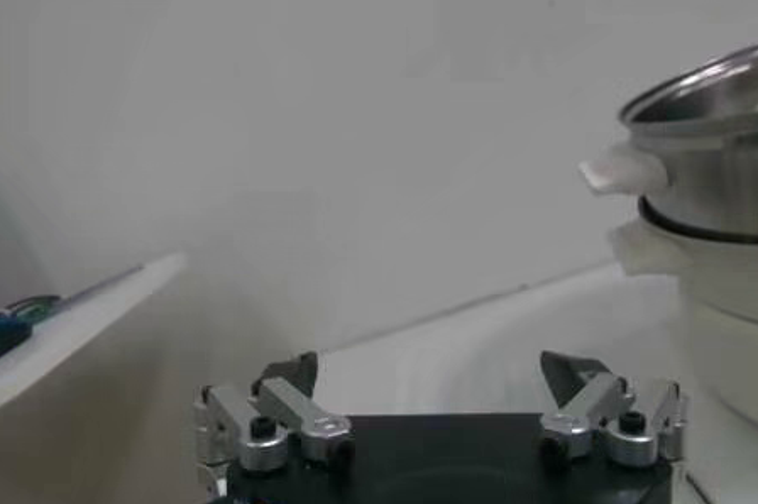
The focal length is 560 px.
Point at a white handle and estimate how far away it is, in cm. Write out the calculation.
Location: (626, 171)
Edges: (586, 180), (659, 162)
Span in pixels = √((659 - 586)² + (180 - 162)²) = 75 px
Real span ≈ 4.6 cm
Depth = focal length × real span / span in pixels = 560 × 4.6 / 75 = 34.3 cm
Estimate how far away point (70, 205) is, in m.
0.738
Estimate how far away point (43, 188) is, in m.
0.735
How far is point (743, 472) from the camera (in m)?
0.339
